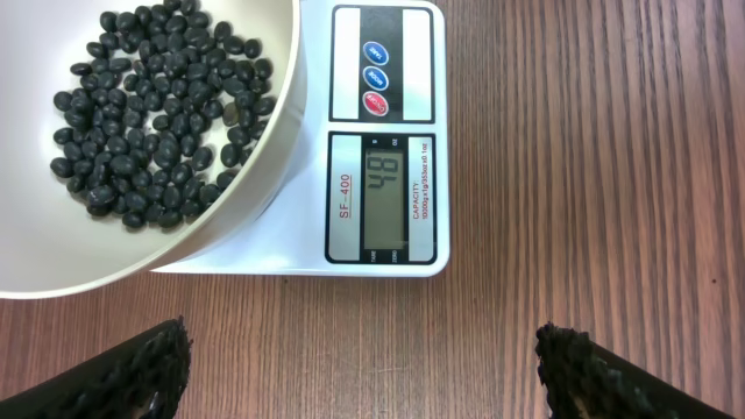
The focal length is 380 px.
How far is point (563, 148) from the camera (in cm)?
20.8
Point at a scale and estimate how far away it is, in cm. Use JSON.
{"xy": [353, 221], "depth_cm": 19.1}
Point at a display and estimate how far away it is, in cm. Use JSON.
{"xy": [384, 161], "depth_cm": 19.6}
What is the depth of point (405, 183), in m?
0.194
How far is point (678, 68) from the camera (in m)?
0.210
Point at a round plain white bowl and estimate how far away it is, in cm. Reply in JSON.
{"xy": [68, 251], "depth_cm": 15.9}
